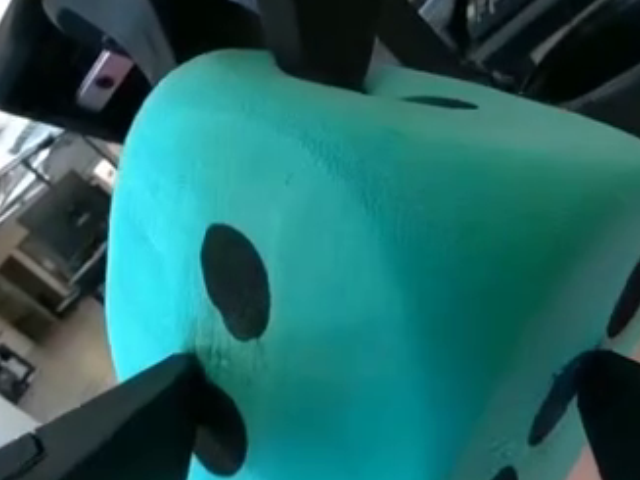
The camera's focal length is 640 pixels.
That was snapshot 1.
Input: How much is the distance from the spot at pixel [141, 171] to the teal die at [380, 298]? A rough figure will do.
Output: 52 millimeters
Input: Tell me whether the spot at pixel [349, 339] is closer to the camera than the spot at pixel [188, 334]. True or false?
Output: True
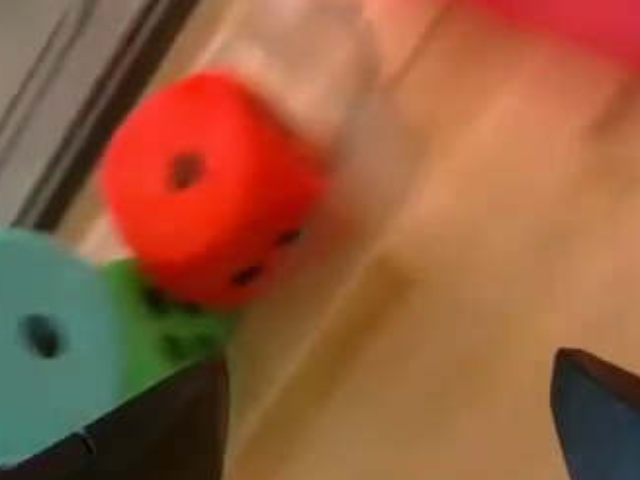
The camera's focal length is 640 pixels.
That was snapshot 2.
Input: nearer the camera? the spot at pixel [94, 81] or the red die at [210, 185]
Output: The red die at [210, 185]
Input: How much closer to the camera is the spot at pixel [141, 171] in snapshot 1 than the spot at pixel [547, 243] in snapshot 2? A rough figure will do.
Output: 173 millimeters
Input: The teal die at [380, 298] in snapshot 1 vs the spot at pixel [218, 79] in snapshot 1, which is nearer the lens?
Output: The teal die at [380, 298] in snapshot 1
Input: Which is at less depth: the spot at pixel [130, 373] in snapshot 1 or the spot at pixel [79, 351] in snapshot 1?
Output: The spot at pixel [130, 373] in snapshot 1
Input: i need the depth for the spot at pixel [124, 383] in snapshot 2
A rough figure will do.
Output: 256 millimeters
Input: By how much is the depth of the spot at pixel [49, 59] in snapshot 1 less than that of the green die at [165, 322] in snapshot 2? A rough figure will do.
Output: 91 millimeters
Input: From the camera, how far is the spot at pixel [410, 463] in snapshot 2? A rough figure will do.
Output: 291 millimeters
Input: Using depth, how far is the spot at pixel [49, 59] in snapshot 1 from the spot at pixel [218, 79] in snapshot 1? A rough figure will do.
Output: 119 millimeters
